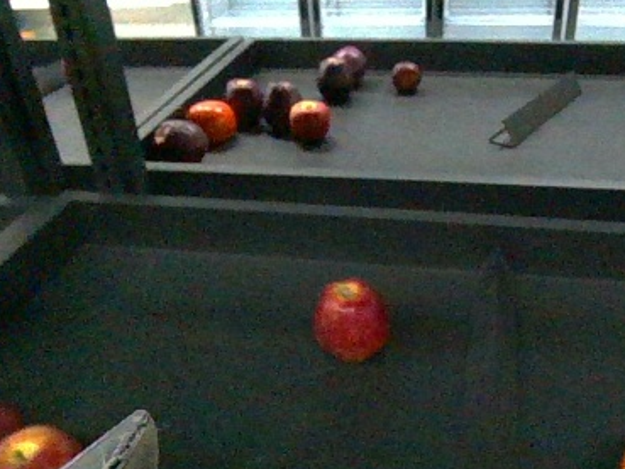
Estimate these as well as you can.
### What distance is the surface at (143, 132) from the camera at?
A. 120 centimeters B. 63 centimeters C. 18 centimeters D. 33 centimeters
A.

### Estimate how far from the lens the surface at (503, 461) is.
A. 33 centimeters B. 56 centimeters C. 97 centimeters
B.

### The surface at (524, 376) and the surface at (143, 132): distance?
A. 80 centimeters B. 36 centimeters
A.

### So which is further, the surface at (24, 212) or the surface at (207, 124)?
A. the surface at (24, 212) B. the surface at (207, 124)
B.

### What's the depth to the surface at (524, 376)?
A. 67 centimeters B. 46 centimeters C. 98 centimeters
A.

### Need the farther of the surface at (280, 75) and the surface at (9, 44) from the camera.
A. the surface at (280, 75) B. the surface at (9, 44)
A.

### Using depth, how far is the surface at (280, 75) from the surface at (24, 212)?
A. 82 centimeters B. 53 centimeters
A.

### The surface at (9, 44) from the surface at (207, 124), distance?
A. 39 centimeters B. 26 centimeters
A.

